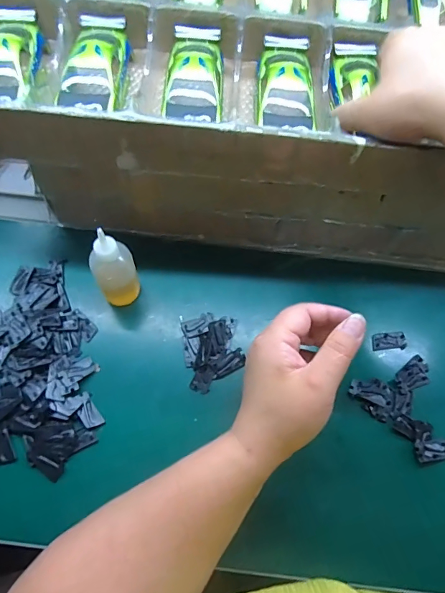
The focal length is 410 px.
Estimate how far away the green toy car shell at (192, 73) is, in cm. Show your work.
Endpoints: (199, 27), (190, 121)
Physical span ≈ 8.5 cm
Span in the image = sqrt((199 - 190)^2 + (121 - 27)^2) = 94 px
Depth = focal length * physical span / span in the image = 410 * 8.5 / 94 = 37.1 cm
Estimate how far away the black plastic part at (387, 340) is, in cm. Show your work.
Endpoints: (371, 343), (406, 340)
Physical span ≈ 3.6 cm
Span in the image = sqrt((406 - 371)^2 + (343 - 340)^2) = 35 px
Depth = focal length * physical span / span in the image = 410 * 3.6 / 35 = 42.2 cm
